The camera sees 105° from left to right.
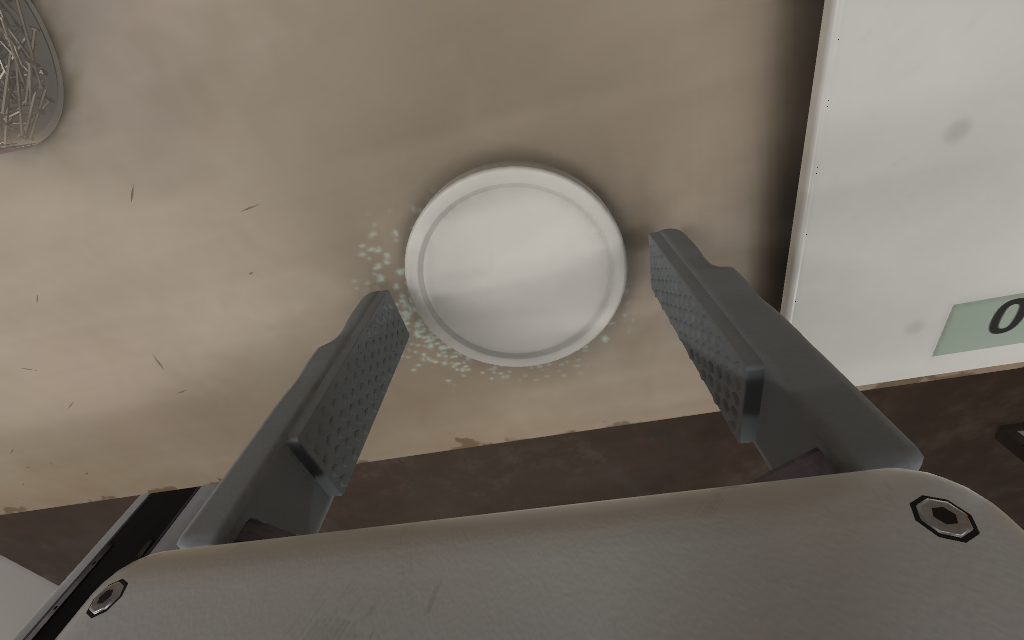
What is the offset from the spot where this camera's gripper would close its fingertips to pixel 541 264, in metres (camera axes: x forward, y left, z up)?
(0.001, -0.009, 0.008)

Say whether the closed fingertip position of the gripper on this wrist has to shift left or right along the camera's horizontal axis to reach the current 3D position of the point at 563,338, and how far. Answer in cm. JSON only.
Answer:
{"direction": "right", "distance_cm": 1.9}

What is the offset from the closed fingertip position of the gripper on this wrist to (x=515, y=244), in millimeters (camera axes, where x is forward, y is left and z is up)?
(-3, 1, 15)

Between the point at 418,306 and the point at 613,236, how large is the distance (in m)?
0.08

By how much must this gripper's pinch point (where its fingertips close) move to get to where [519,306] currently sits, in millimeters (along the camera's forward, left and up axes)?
(12, -1, -7)

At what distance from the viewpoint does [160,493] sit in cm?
71.1

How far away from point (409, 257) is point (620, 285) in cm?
8.0

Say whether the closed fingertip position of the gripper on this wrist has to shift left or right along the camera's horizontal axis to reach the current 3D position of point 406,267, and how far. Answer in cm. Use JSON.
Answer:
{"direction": "left", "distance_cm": 4.2}

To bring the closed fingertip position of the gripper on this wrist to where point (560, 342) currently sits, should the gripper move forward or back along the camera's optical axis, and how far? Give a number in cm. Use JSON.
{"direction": "forward", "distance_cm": 2.1}

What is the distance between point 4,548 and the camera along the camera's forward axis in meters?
1.86

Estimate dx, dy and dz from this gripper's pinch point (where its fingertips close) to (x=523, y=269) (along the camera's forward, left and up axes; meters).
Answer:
(0.003, -0.002, 0.007)

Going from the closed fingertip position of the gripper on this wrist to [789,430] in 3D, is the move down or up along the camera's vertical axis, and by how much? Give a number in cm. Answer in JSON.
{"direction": "down", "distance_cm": 3.2}

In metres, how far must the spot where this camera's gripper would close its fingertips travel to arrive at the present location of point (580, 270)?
0.02

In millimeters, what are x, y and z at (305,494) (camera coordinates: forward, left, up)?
(91, 48, -40)

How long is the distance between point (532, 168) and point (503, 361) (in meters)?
0.08

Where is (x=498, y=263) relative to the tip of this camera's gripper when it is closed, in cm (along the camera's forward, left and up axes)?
(0.1, 0.8, 0.9)

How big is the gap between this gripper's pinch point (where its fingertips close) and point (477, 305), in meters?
0.02

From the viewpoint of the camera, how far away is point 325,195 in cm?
14.2

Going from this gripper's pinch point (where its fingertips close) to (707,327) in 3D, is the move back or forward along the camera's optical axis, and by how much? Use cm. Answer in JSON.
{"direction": "back", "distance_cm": 5.6}

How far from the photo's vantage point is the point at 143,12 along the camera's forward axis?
114 millimetres
